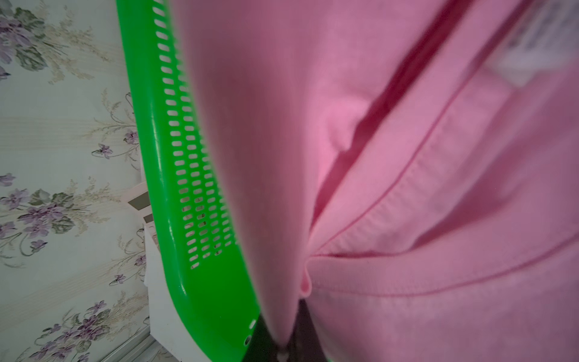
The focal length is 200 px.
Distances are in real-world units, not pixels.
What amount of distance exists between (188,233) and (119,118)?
275mm

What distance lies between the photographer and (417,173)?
0.220 ft

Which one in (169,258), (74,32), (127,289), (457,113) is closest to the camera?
(457,113)

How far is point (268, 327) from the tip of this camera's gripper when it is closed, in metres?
0.029

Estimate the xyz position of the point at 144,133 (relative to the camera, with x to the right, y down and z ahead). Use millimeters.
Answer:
(-101, -30, 144)

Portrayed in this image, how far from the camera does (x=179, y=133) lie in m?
0.156

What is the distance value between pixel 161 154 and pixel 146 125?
0.067 feet

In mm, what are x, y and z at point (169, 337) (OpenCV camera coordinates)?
(-231, 293, 401)

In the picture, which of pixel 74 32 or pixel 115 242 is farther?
pixel 115 242

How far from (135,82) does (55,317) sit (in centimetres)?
41.5

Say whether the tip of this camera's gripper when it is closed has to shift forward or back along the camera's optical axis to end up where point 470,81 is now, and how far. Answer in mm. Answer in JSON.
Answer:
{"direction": "back", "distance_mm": 38}

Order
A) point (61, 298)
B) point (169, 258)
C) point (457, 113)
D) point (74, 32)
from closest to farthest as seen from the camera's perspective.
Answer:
point (457, 113) → point (169, 258) → point (74, 32) → point (61, 298)

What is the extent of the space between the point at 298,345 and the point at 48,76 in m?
0.392

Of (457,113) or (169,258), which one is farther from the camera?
(169,258)

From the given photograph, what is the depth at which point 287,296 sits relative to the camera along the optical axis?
0.252ft

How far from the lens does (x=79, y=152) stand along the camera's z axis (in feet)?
0.963

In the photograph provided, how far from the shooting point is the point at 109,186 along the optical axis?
33.4 centimetres

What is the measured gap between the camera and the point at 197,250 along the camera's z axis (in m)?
0.172

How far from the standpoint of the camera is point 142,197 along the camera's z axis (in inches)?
11.08

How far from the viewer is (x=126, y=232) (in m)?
0.373

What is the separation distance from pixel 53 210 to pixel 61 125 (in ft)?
0.371

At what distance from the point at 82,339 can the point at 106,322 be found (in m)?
0.035

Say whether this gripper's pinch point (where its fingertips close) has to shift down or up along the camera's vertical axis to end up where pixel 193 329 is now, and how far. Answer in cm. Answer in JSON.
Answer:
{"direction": "down", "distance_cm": 6.0}

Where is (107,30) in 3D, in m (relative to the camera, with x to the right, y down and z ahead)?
(-0.250, -0.195, 0.284)

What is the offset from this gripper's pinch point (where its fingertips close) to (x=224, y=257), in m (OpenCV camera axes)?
(-0.058, 0.019, 0.096)

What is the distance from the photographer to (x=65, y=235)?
0.304 meters
